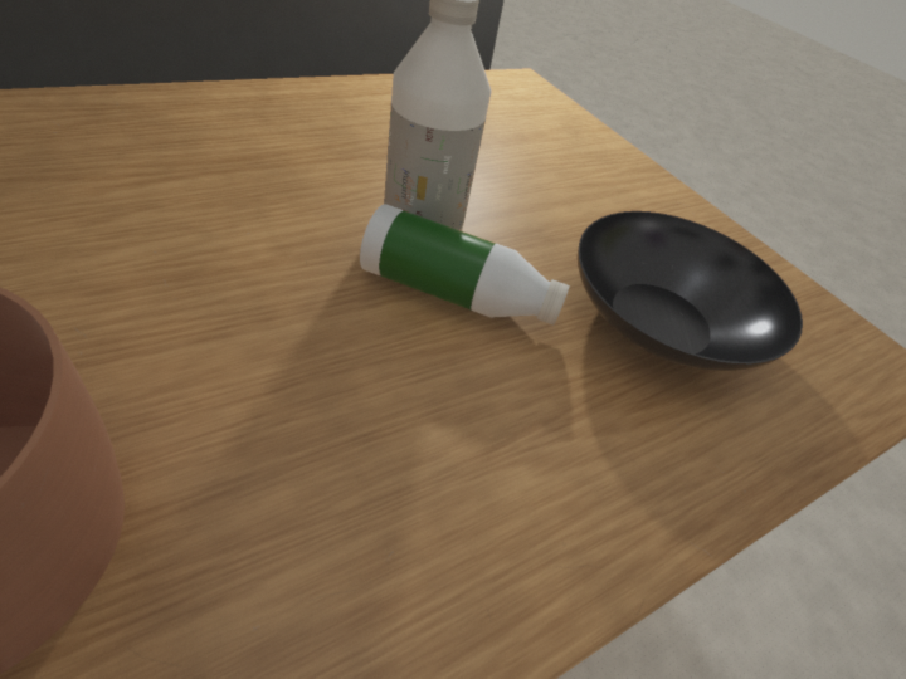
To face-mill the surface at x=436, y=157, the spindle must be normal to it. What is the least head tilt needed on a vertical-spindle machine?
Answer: 90 degrees
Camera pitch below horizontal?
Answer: 47 degrees
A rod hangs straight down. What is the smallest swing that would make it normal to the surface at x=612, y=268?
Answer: 35 degrees
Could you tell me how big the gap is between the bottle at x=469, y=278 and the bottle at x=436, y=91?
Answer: 0.5 cm
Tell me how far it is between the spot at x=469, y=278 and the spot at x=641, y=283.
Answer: 17.2 cm
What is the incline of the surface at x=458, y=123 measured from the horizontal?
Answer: 90 degrees
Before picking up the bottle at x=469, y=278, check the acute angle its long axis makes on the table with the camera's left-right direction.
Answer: 20 degrees
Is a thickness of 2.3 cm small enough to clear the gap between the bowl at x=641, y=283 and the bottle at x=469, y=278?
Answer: No
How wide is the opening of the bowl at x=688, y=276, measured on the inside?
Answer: 16.3 cm
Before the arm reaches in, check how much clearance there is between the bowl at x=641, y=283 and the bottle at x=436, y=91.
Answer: 9.4 cm
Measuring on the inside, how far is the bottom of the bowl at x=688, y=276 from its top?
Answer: 4.3 cm
